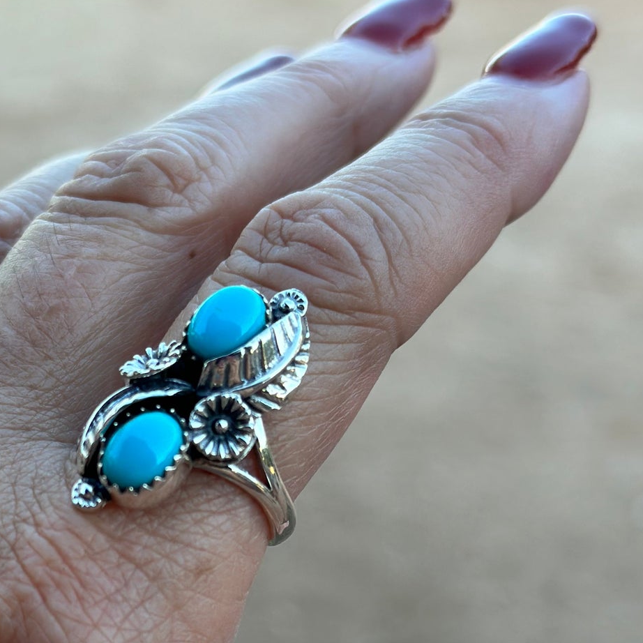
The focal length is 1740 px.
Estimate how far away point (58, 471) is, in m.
0.17
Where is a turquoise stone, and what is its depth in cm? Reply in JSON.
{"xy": [141, 449], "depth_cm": 16.5}
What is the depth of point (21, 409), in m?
0.18
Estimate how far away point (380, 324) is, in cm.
17.8
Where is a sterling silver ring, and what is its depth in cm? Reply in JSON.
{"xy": [200, 407], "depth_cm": 16.6}
